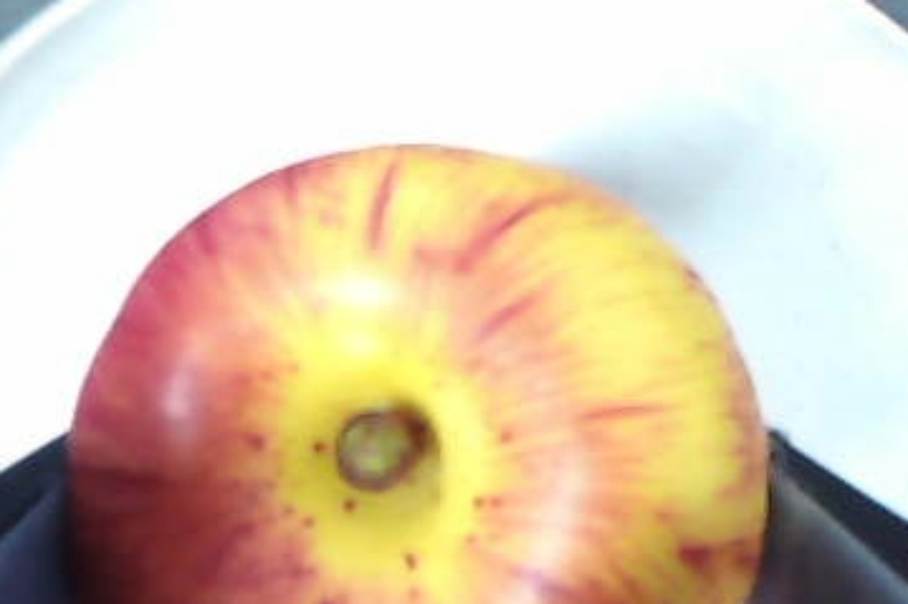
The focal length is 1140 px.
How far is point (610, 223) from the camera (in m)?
0.104
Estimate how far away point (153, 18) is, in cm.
17.8
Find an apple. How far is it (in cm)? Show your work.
Position in the image: (423, 443)
Opposite edges: (69, 486), (765, 486)
Apparent size = 765 - 69 = 696 px
True size ≈ 6.2 cm
Distance = focal length * true size / apparent size = 1140 * 6.2 / 696 = 10.2 cm
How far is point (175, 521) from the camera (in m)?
0.096
